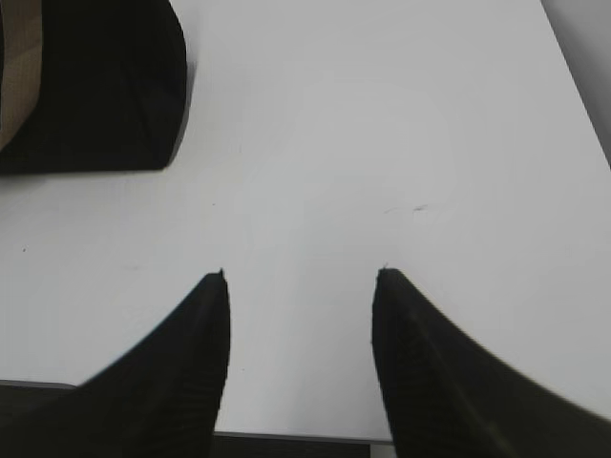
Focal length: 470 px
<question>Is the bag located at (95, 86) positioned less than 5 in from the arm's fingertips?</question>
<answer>no</answer>
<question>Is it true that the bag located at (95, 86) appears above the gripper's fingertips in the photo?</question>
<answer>yes</answer>
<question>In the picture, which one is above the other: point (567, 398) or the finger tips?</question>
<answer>the finger tips</answer>
